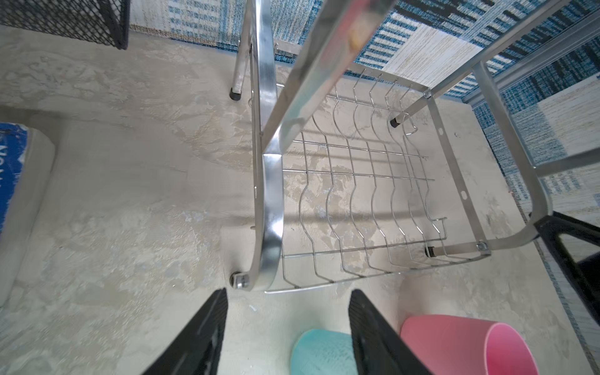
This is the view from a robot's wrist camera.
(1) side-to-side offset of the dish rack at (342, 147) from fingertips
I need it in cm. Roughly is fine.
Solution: right by 9
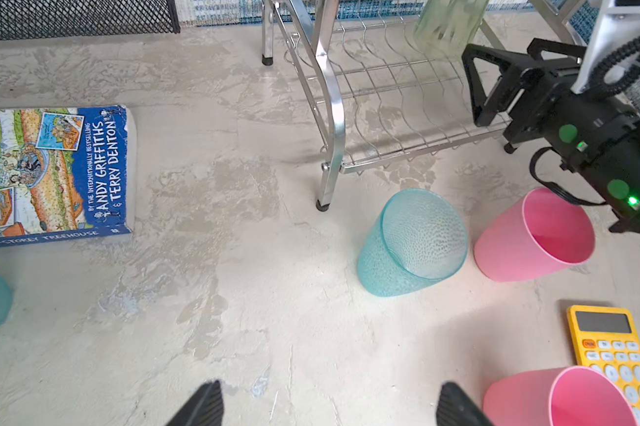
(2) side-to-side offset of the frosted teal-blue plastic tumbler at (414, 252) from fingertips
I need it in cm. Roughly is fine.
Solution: right by 7
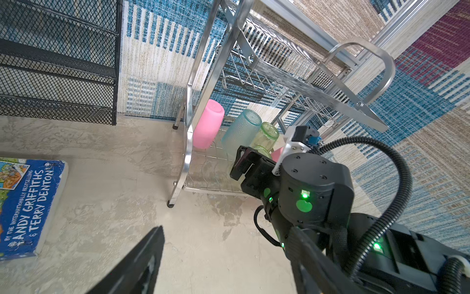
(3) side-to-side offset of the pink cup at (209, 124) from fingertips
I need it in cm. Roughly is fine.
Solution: left by 3
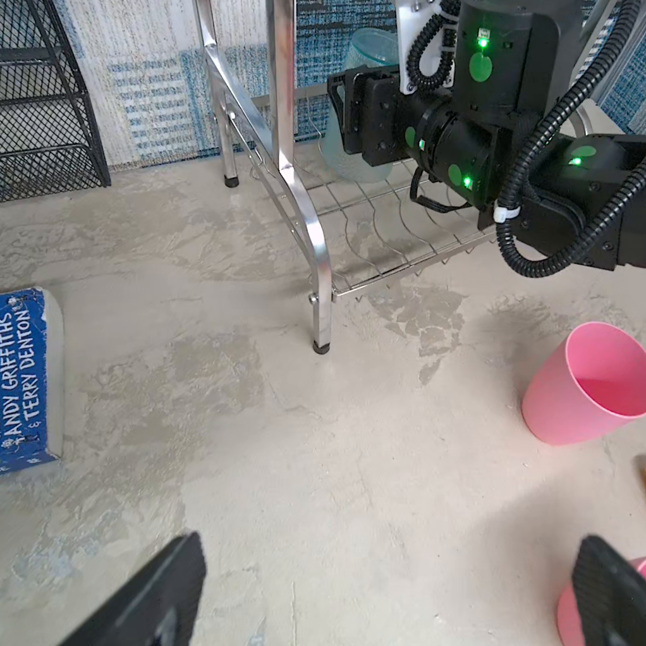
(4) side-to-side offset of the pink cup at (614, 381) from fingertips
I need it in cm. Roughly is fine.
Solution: right by 21
